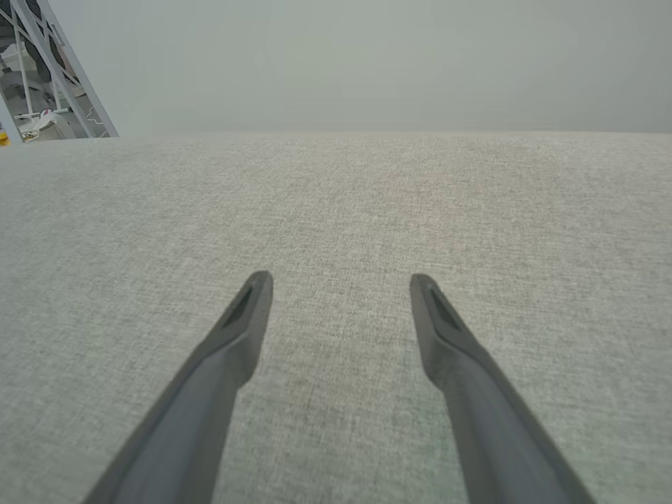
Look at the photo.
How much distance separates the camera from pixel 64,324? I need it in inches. The depth is 5.5in.
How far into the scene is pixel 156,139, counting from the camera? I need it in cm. Depth: 29.9cm.
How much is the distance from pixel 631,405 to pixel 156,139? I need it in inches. About 13.7in, straight-line.
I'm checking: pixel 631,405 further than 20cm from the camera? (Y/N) N
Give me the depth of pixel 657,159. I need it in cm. 19.0cm or so.
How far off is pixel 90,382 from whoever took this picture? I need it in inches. Its depth is about 4.6in.
